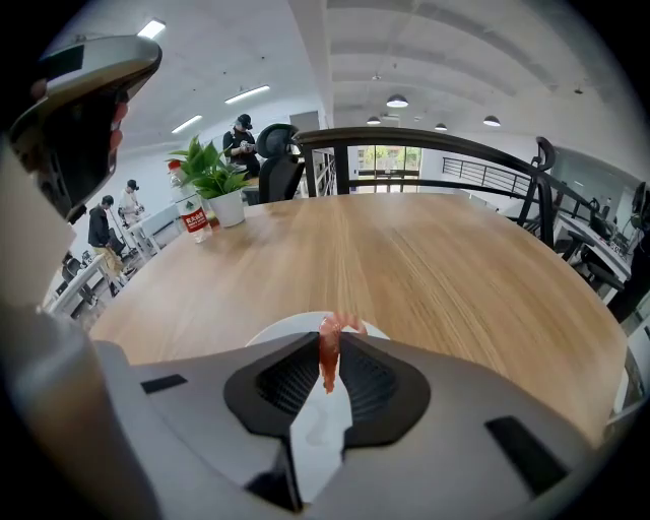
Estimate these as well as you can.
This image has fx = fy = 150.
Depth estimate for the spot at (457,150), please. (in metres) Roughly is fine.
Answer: The spot at (457,150) sits about 0.55 metres away.
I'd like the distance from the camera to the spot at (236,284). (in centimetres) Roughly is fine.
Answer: Roughly 21 centimetres from the viewpoint.
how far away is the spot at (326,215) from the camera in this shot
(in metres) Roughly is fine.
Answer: Roughly 0.41 metres from the viewpoint.
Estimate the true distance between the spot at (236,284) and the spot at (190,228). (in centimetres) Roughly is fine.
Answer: Somewhere around 29 centimetres.
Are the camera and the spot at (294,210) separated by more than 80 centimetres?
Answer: no
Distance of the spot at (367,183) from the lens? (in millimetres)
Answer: Around 733 millimetres.
